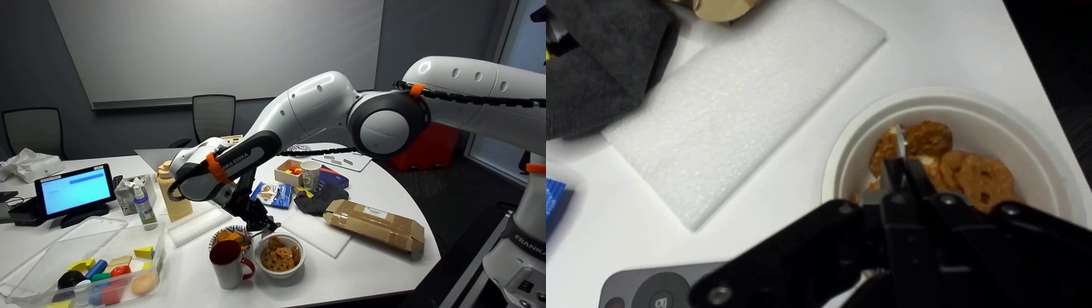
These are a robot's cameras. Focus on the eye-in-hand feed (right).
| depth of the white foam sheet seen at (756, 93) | 31.7cm |
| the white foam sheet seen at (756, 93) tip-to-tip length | 23.2cm |
